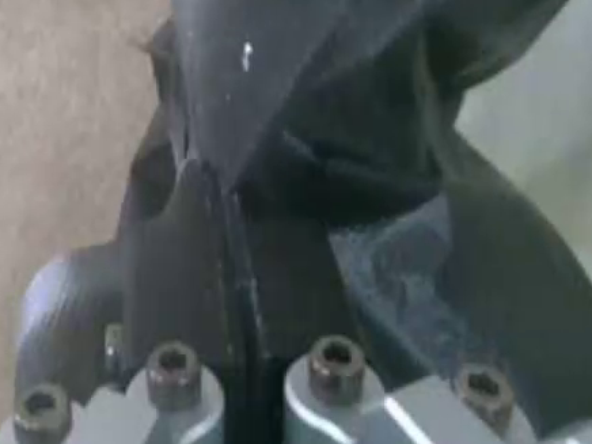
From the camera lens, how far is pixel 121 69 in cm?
57.2

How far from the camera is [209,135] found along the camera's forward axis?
0.129 meters

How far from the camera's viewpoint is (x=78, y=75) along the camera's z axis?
0.582 meters

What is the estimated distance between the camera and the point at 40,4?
621 millimetres

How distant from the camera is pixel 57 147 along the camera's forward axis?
0.561 metres

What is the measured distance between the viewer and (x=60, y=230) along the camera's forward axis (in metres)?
0.533

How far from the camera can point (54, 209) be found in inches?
21.25

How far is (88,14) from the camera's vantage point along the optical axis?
0.600 meters

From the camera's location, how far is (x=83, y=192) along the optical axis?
541 mm
